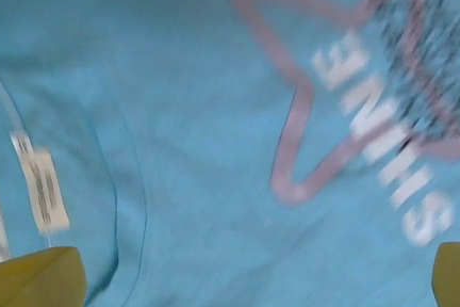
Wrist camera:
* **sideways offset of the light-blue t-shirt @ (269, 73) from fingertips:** right 9 millimetres
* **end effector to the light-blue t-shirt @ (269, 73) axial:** 158 millimetres
